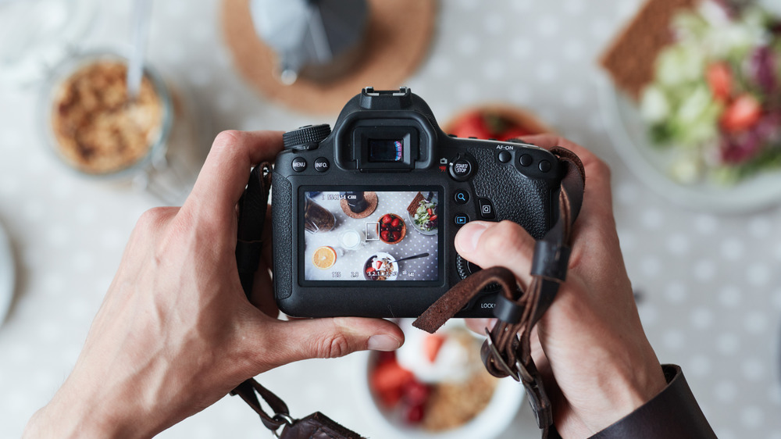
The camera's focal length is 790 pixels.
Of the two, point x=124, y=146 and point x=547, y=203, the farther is point x=124, y=146.
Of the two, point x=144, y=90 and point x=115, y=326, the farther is point x=144, y=90.
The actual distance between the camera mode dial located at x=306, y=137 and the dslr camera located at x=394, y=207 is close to 58 millimetres.
